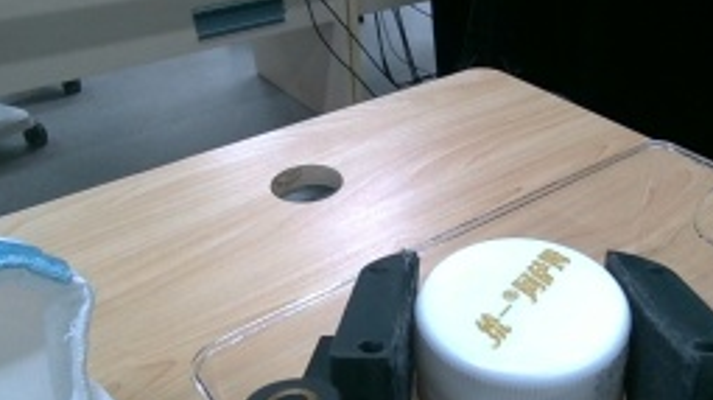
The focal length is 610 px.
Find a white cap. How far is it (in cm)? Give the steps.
Location: (518, 306)
Endpoints: (415, 351), (624, 351)
Apparent size = 624 − 415 = 209 px
True size ≈ 2.9 cm
Distance = focal length × true size / apparent size = 610 × 2.9 / 209 = 8.5 cm
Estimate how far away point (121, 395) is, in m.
0.28
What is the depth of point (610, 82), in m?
1.44
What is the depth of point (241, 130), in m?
1.73
